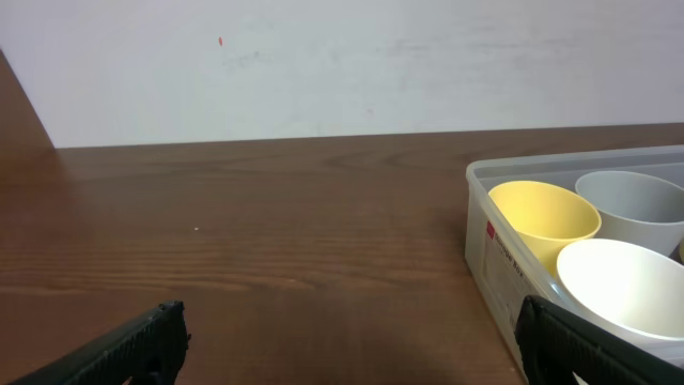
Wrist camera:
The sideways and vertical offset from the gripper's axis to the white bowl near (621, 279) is 170 millimetres right and 67 millimetres down.
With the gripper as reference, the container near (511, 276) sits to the right.
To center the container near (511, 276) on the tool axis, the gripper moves 116 millimetres right and 84 millimetres down.
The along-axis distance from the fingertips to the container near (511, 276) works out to 122 millimetres.
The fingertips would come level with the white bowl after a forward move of 98 millimetres.
